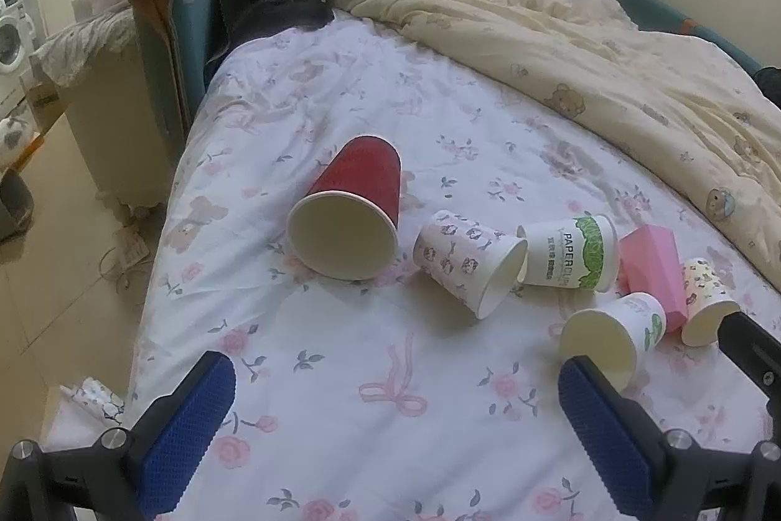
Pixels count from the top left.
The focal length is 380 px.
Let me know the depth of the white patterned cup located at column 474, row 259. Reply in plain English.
Looking through the camera, the white patterned cup located at column 474, row 259 is about 26.8 centimetres away.
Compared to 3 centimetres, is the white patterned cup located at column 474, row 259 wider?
yes
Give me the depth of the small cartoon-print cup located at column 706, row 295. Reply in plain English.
The depth of the small cartoon-print cup located at column 706, row 295 is 27.1 centimetres.
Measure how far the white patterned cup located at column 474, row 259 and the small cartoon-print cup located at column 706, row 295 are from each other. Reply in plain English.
The distance separating the white patterned cup located at column 474, row 259 and the small cartoon-print cup located at column 706, row 295 is roughly 23.8 centimetres.
